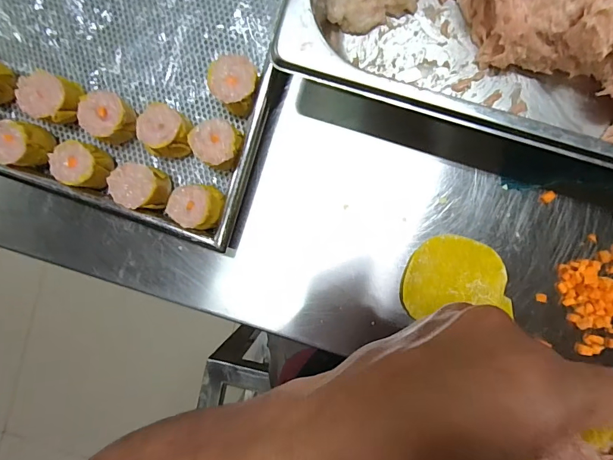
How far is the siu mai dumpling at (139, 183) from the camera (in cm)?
31.1
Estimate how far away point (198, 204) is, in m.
0.293
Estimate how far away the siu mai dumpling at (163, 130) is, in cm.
31.0
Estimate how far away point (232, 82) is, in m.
0.284
